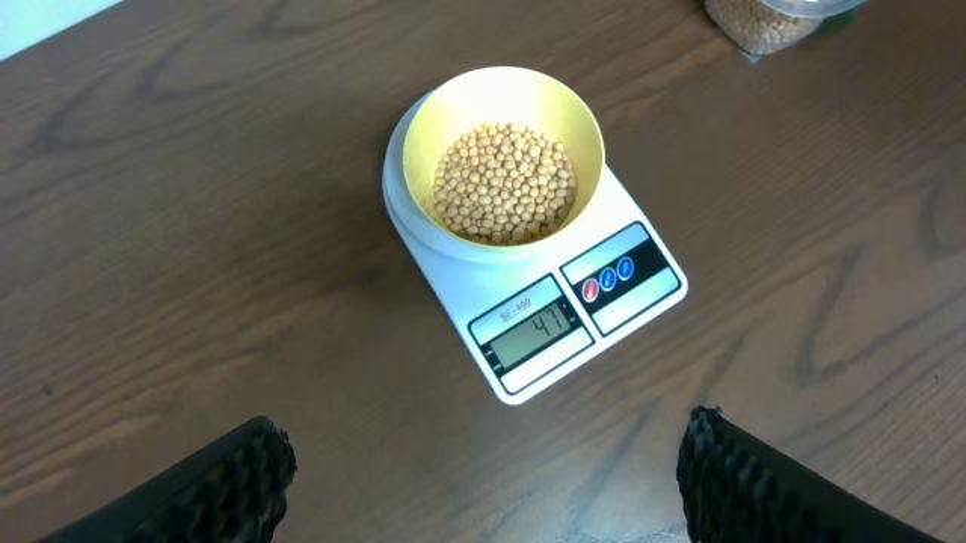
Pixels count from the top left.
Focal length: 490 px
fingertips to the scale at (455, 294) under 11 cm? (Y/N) N.
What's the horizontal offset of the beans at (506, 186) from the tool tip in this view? 1.3 cm to the right.
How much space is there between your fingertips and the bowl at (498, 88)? Around 26.6 cm.
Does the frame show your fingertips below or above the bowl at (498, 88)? Below.
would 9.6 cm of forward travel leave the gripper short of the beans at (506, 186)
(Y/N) Y.
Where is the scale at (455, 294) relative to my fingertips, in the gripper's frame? 2.1 cm to the left; 8.5 cm down; 21.6 cm forward.
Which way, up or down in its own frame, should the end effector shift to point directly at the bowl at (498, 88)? Up.
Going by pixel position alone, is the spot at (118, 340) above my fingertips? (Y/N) Y.
